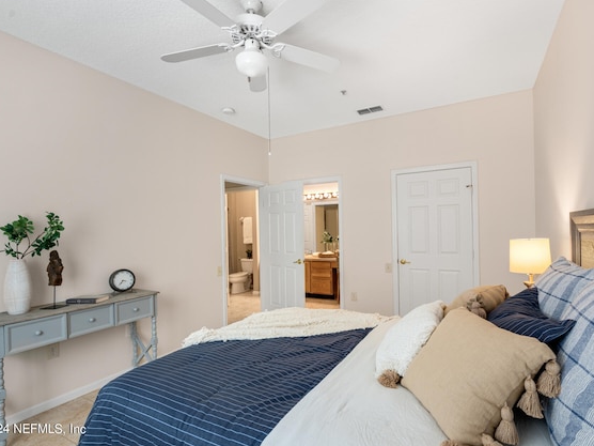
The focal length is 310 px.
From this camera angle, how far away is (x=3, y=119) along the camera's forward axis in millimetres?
2333

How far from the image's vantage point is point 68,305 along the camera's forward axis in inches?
96.8

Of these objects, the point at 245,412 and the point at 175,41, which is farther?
the point at 175,41

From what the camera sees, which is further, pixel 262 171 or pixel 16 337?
pixel 262 171

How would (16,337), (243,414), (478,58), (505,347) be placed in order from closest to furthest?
(505,347), (243,414), (16,337), (478,58)

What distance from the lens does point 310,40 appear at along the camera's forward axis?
7.60ft

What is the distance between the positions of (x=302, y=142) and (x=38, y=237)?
126 inches

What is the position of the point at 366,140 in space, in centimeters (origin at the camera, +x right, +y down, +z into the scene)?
(93, -109, 406)

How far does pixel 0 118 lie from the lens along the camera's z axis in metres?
2.32

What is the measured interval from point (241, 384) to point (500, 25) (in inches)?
110

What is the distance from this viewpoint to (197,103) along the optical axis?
11.6 feet

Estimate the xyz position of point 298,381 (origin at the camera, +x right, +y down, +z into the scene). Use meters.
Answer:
(0.01, 0.70, 1.39)

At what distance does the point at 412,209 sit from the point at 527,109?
1.56 m

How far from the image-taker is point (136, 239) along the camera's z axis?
3.11 m

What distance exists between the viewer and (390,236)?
389 centimetres

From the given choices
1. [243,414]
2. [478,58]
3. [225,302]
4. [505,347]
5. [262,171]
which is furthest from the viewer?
[262,171]

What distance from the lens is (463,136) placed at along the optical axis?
346 cm

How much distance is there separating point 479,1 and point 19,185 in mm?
3423

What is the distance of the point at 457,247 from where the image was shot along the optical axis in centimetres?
350

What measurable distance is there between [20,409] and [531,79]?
16.9 ft

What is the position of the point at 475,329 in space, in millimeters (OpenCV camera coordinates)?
(642, 382, 1083)

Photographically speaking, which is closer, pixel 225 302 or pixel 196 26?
pixel 196 26

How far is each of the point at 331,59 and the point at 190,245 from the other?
2.54m
